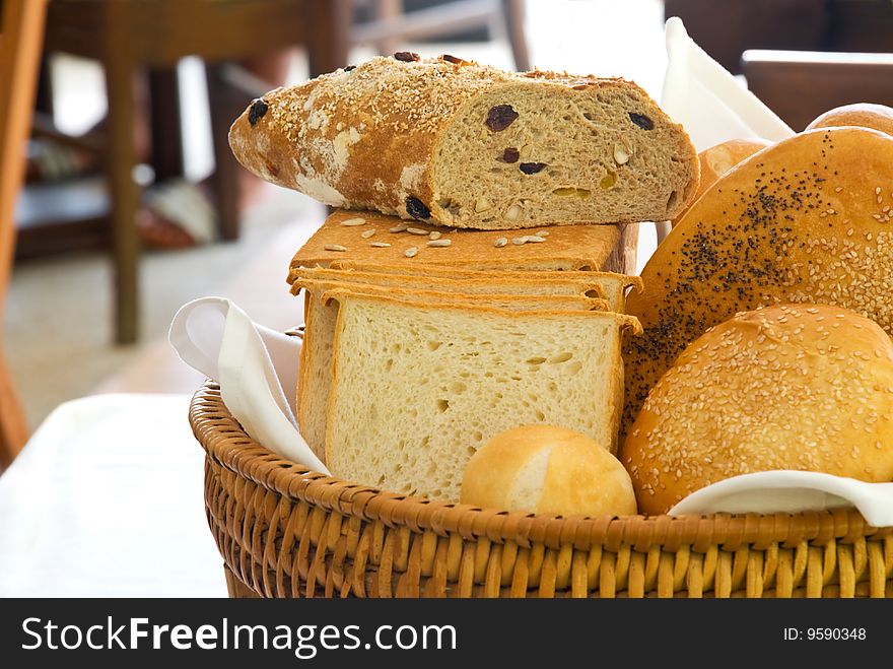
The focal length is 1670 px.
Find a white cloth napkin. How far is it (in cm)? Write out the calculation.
Pixel: (246, 371)
Endpoints: (193, 302), (323, 472)
Size in pixels = sqrt((323 - 193)**2 + (472 - 302)**2) = 214 px
Physical size ~ 7.2 cm
Depth = focal length * physical size / size in pixels = 1670 * 7.2 / 214 = 56.2 cm
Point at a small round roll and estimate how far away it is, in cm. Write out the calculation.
Pixel: (548, 474)
Endpoints: (467, 466), (631, 484)
Size in pixels = sqrt((631 - 467)**2 + (484 - 466)**2) = 165 px
Physical size ~ 5.0 cm
Depth = focal length * physical size / size in pixels = 1670 * 5.0 / 165 = 50.6 cm
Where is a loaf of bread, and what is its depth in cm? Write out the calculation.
Pixel: (473, 146)
Endpoints: (233, 126), (696, 162)
Size in pixels = sqrt((696 - 233)**2 + (162 - 126)**2) = 464 px
Physical size ~ 17.3 cm
Depth = focal length * physical size / size in pixels = 1670 * 17.3 / 464 = 62.3 cm
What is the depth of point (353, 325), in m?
0.574
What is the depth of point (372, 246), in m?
0.600
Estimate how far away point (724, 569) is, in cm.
46.6
